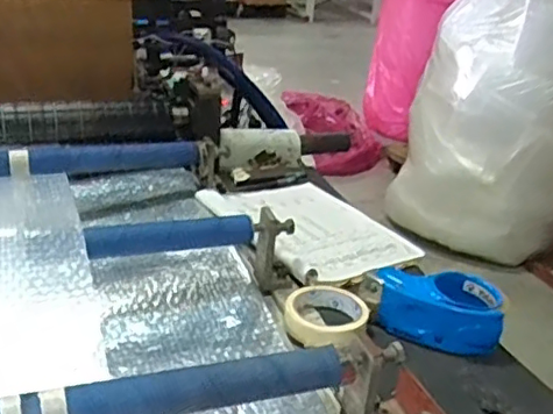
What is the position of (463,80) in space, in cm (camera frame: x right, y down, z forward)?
(66.1, -44.6, 239.2)

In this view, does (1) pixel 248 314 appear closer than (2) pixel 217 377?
No

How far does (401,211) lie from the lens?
2.71 m

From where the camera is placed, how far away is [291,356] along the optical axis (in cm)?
56.1

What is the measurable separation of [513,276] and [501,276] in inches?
3.09

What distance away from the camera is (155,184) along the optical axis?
1077mm

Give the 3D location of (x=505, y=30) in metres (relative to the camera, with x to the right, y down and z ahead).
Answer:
(0.767, -0.590, 2.268)

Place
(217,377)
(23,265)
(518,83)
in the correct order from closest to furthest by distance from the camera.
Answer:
(217,377)
(23,265)
(518,83)

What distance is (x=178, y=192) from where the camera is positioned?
104.8 centimetres

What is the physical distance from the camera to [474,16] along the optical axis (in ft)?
7.71

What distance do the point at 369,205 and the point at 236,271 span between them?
2.09m

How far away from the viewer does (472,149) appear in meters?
2.36

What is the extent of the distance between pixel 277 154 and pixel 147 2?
0.35 metres

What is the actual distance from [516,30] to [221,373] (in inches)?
79.55

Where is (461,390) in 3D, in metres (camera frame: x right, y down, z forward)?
(0.190, 0.188, 0.696)

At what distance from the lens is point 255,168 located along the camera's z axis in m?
1.18

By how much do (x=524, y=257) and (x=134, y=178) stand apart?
6.117 ft

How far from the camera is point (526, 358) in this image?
8.099 ft

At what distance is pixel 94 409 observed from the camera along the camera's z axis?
50.4 cm

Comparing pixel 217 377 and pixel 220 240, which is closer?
pixel 217 377

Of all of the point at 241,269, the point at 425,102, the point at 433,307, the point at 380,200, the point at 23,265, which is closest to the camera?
the point at 23,265

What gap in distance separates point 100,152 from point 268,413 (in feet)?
1.67

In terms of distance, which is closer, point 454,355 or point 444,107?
point 454,355
